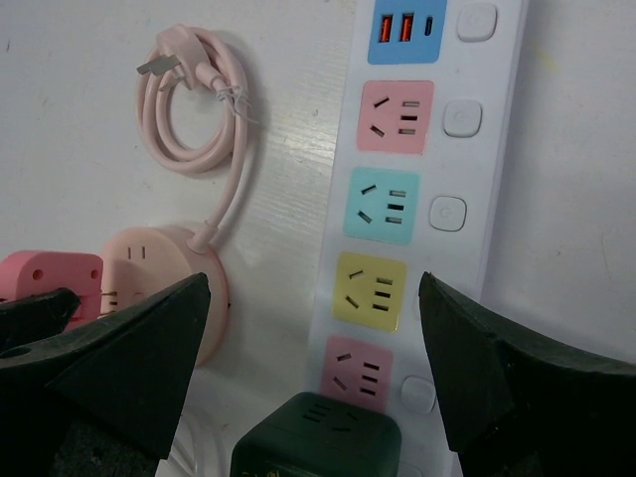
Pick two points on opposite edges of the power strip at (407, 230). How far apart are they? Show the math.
Actual size ≈ 7.6 cm
Endpoints: (327, 219), (489, 242)
Size in pixels = √((489 - 327)² + (242 - 219)²) = 164 px
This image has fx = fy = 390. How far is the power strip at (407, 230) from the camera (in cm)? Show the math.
Depth = focal length × actual size / size in pixels = 390 × 7.6 / 164 = 18.1 cm
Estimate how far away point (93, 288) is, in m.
0.233
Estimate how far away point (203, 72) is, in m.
0.236
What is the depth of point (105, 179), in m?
0.301
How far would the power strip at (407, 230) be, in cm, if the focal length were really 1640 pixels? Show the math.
Depth = focal length × actual size / size in pixels = 1640 × 7.6 / 164 = 76.0 cm
